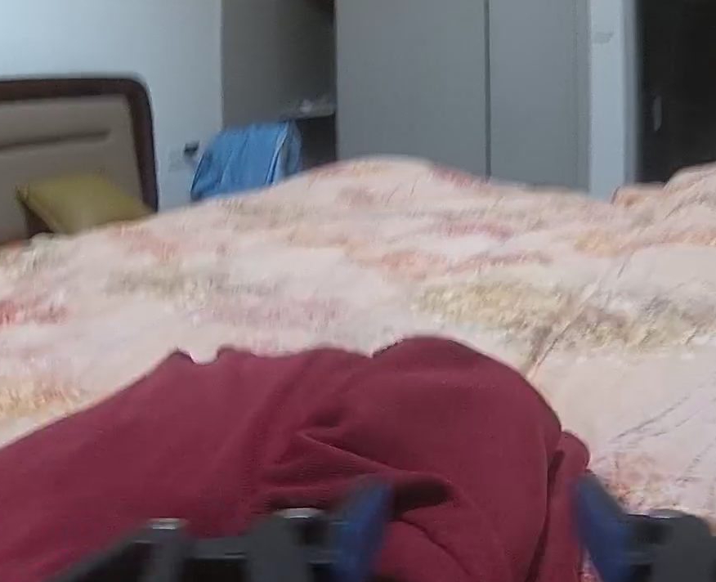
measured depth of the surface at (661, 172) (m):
3.71
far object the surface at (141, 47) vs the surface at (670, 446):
surface at (141, 47)
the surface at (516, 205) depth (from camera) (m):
1.30
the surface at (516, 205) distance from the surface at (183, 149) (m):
2.08
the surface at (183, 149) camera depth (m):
2.90
